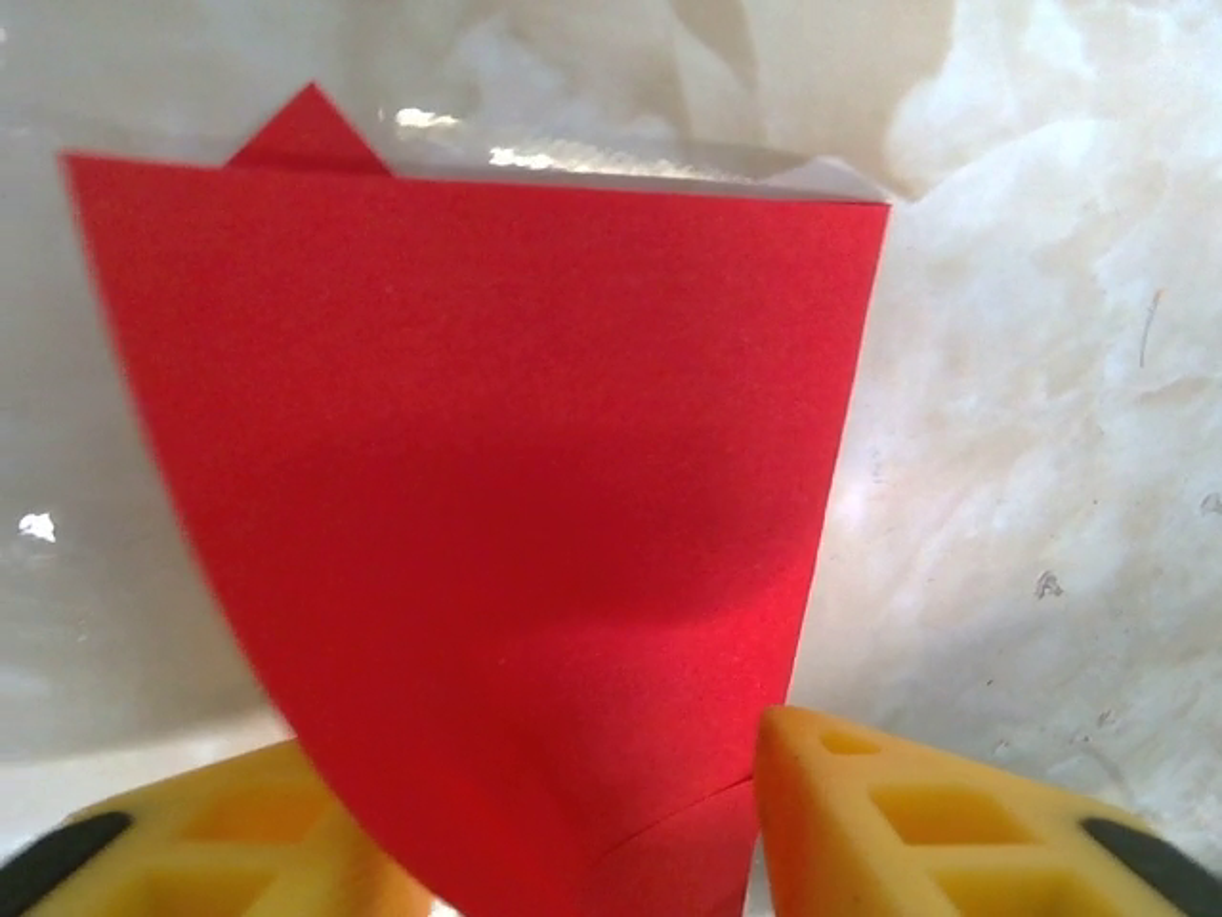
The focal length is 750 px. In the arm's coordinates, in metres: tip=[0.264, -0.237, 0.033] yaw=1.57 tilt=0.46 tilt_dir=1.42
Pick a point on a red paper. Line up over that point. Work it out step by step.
Red paper: pixel (493, 440)
Where the gripper would land: (576, 692)
Offset right in the image ≈ -0.007 m
Offset up in the image ≈ 0.038 m
Image right, in the arm's axes = (cos(yaw), sin(yaw)) = (cos(1.57), sin(1.57)) = (0.001, 1.000)
Image up, in the arm's axes = (-sin(yaw), cos(yaw)) = (-1.000, 0.001)
Move = offset right * image right + offset up * image up = -0.007 * (0.001, 1.000) + 0.038 * (-1.000, 0.001) = (-0.038, -0.007) m
Goal = tip + move = (0.264, -0.237) + (-0.038, -0.007) = (0.226, -0.244) m
Distance to move = sqrt((-0.038)^2 + (-0.007)^2) = 0.039 m
Lined up already (within 0.02 m)? 0.039 >= 0.02, so no
